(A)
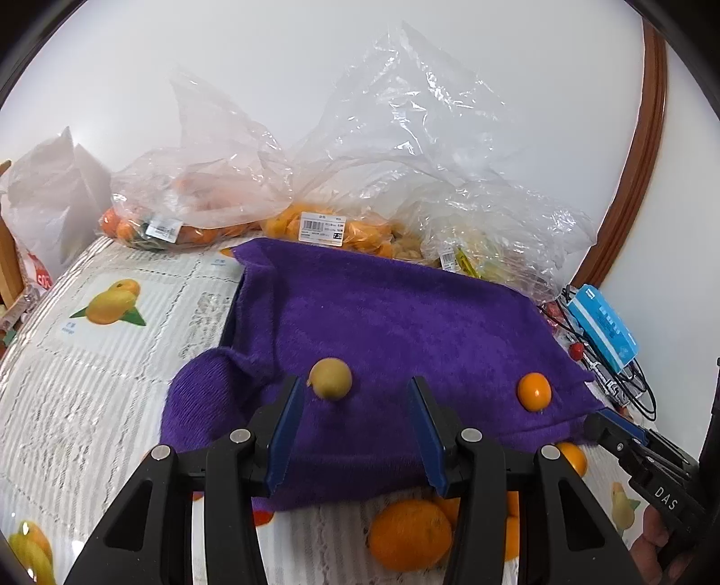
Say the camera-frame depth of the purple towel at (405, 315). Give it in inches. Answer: 10.6
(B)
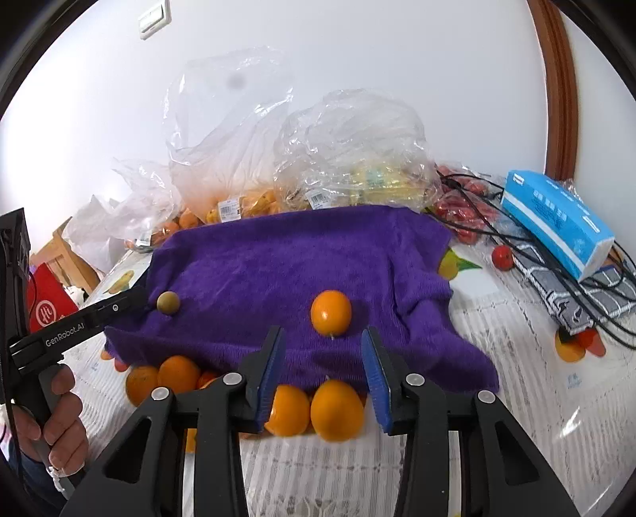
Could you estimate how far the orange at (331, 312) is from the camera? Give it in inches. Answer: 6.9
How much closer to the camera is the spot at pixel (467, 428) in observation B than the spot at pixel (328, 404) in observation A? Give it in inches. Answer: 4.4
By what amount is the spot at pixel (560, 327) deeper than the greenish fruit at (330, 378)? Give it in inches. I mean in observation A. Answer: 6.8
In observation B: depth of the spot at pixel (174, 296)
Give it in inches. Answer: 9.2
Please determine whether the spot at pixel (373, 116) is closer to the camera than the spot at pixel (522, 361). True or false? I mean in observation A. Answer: True.
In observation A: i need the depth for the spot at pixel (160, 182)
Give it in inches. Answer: 8.2
